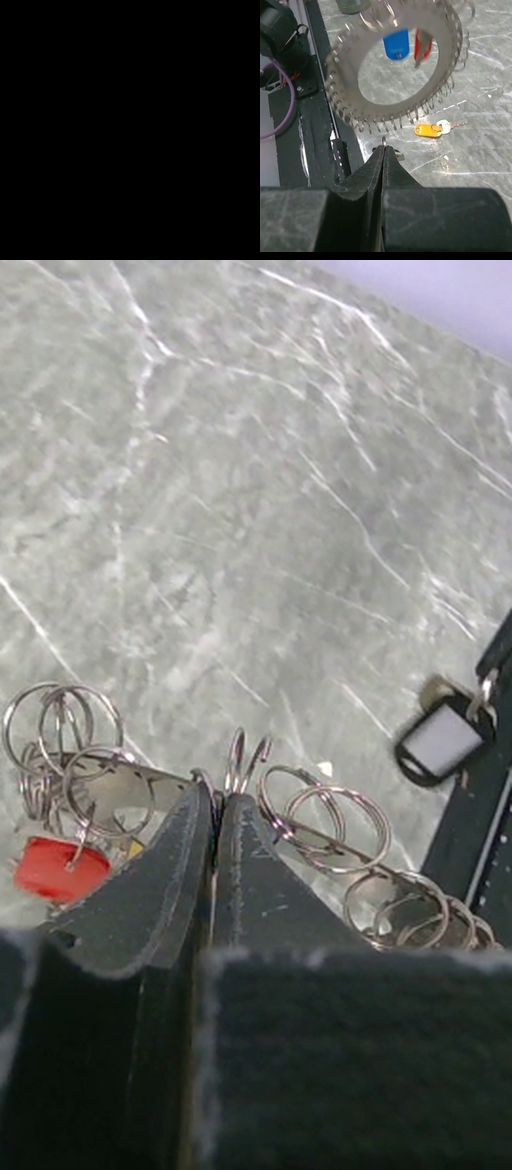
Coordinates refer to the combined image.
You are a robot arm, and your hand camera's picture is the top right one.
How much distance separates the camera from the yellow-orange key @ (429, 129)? 35.9 centimeters
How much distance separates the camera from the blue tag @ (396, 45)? 17.6 centimeters
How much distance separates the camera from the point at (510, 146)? 32.5 centimeters
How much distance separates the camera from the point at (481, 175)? 31.6 centimeters
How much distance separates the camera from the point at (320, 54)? 50.2 centimeters
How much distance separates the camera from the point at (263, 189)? 3.5 centimeters
